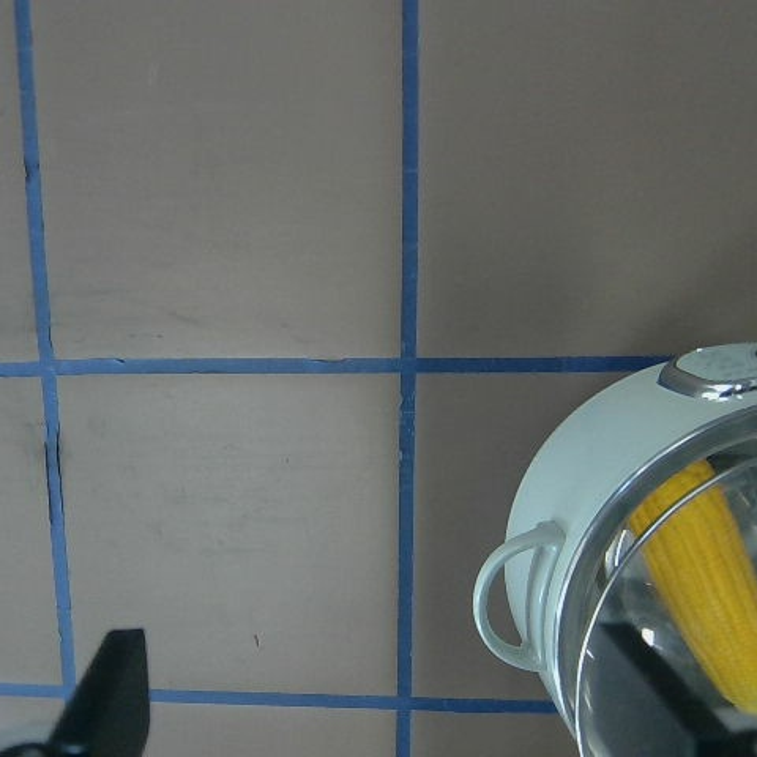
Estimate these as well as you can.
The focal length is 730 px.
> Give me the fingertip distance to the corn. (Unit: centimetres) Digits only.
28.8
